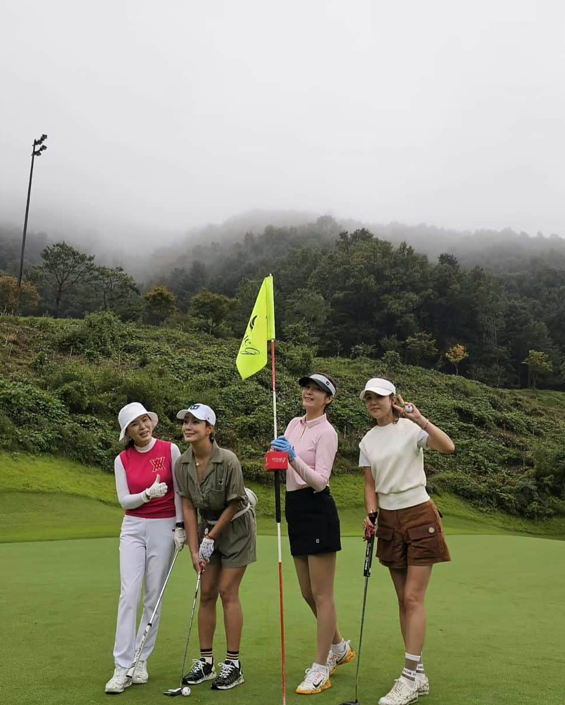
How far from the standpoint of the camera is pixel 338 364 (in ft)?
140

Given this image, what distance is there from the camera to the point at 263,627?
5.65m

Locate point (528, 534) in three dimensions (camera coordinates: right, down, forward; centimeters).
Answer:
(823, 608, 2249)

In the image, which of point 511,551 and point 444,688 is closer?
point 444,688

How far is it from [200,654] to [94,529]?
10.8 metres

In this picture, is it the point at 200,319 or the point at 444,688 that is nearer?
the point at 444,688

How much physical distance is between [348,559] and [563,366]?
176 feet

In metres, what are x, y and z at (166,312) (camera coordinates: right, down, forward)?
(-8.85, -3.09, 51.69)

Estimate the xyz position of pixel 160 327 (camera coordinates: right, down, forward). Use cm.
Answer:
(-785, -159, 4346)

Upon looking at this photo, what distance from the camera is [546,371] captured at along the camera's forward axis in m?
57.4

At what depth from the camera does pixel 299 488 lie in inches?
172

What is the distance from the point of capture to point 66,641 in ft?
16.7

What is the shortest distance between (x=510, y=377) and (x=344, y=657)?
58.5m

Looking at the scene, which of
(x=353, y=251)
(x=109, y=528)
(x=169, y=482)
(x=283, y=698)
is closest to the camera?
(x=283, y=698)

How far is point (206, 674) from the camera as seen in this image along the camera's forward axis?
4.23 metres

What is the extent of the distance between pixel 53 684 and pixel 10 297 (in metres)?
52.0

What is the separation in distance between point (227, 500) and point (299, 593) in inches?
138

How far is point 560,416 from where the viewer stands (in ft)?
138

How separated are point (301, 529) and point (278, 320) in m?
53.5

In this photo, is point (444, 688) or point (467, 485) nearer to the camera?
point (444, 688)

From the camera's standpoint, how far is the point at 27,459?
19584 mm

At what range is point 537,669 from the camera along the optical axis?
14.5 ft

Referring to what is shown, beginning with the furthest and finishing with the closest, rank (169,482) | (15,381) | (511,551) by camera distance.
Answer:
(15,381)
(511,551)
(169,482)
